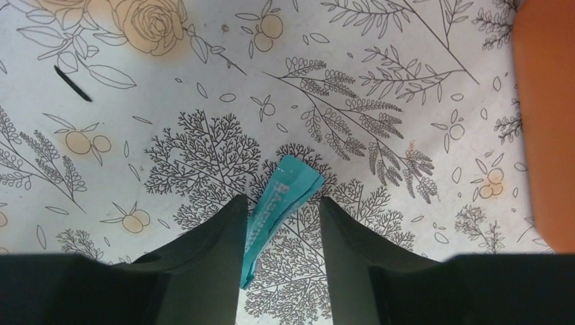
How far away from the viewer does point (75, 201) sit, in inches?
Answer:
Around 5.8 inches.
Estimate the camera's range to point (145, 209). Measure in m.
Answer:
Estimated at 0.150 meters.
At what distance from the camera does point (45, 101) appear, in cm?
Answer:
I'd say 13.1 centimeters.
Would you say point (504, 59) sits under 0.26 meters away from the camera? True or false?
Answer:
True
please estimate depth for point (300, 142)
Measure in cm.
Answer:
That's 14.5 centimeters.
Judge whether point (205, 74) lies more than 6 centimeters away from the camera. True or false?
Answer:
True
